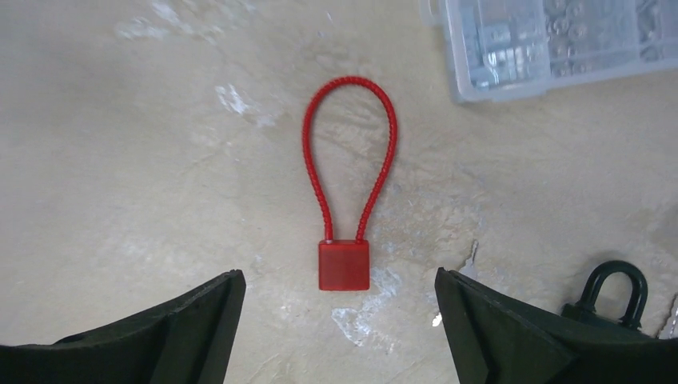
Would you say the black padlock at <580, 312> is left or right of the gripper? Right.
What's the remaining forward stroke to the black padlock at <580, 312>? 3.3 centimeters.
